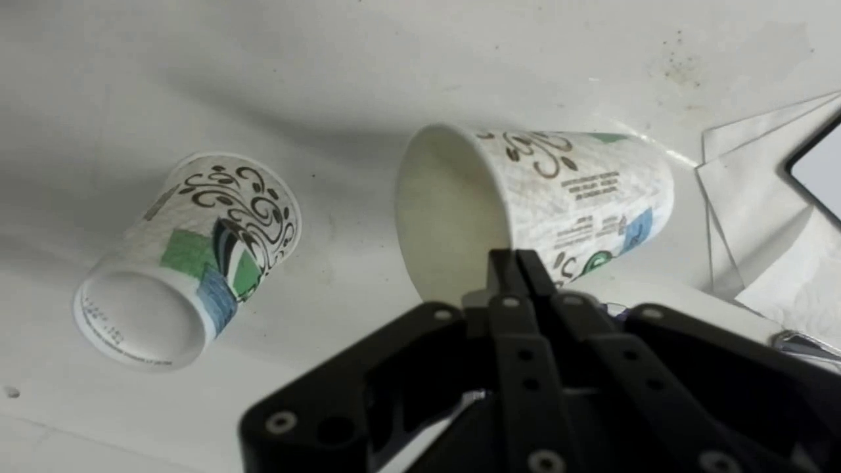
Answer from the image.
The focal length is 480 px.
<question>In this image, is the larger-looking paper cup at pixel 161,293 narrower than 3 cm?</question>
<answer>No.</answer>
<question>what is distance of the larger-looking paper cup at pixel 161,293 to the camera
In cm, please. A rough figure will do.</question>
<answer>21 cm.</answer>
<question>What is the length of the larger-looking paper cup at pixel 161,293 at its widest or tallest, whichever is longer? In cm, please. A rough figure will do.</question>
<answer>13 cm.</answer>
